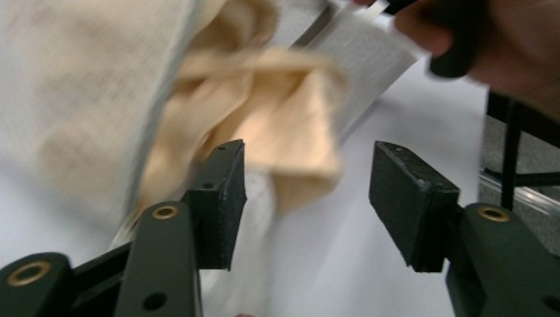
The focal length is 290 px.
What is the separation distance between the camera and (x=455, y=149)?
0.23 metres

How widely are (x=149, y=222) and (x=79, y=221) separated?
11.4 centimetres

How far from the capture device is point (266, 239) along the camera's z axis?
157 mm

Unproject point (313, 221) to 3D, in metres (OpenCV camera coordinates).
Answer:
(0.020, 0.037, 0.169)

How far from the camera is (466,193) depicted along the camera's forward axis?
0.20 m

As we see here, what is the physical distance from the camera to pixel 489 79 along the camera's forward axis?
181 millimetres

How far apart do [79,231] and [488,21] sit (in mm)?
246

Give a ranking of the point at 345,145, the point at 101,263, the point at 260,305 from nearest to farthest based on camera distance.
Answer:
the point at 101,263, the point at 260,305, the point at 345,145

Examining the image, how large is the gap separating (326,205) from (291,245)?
35 millimetres

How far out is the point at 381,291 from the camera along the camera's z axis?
15.0 centimetres

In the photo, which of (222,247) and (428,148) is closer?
(222,247)

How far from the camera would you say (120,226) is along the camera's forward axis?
0.14 meters

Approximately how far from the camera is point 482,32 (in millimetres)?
162

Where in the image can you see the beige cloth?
(291, 112)

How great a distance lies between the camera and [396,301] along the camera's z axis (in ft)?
0.48

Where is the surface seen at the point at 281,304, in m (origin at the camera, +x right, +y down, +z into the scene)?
(0.001, 0.070, 0.138)
